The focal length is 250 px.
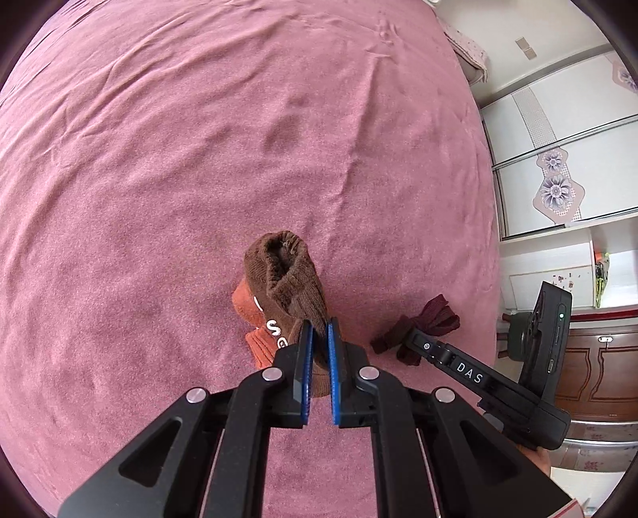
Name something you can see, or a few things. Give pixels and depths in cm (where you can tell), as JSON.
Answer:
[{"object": "orange sock", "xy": [249, 309], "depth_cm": 15.5}, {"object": "pink bedspread", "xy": [180, 159], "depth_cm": 16.8}, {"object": "brown knitted sock", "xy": [285, 275], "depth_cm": 12.0}, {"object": "wooden cabinet", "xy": [598, 371]}]

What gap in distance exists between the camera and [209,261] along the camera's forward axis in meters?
0.17

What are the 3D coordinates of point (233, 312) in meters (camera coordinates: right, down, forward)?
(-0.065, 0.035, 0.175)

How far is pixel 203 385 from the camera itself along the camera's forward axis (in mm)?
156

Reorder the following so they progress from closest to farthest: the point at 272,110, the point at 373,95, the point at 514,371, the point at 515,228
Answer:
the point at 272,110
the point at 373,95
the point at 515,228
the point at 514,371

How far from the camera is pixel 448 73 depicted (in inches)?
16.70

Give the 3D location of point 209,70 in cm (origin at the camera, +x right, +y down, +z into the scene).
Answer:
(-11.9, -21.3, 18.2)

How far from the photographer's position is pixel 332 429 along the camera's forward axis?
191mm

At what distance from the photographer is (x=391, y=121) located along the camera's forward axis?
0.902 ft

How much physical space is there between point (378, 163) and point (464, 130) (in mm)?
298

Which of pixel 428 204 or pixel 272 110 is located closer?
pixel 272 110

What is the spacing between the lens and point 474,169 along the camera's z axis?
1.167 ft

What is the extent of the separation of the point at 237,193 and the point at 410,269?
189mm

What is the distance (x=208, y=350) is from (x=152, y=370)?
50 mm

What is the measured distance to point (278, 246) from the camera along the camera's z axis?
129 millimetres

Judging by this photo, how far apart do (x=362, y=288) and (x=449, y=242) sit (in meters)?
0.16

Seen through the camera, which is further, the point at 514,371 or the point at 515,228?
the point at 514,371

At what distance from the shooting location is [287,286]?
0.382 ft
